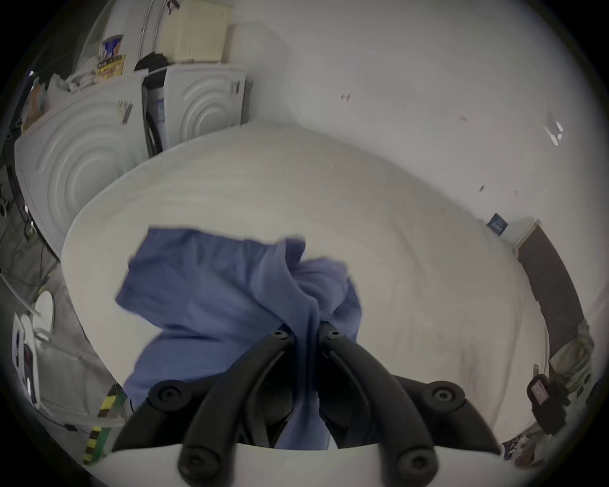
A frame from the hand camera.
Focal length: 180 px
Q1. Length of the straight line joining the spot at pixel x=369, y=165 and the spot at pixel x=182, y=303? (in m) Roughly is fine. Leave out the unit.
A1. 0.73

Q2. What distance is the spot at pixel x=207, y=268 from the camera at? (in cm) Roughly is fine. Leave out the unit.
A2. 22

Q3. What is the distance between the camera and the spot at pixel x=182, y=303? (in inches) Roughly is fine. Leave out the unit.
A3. 7

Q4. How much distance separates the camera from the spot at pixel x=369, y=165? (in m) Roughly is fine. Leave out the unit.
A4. 0.65

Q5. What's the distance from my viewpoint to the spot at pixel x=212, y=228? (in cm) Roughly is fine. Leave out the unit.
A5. 28

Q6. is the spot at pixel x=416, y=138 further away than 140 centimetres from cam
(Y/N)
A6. N.

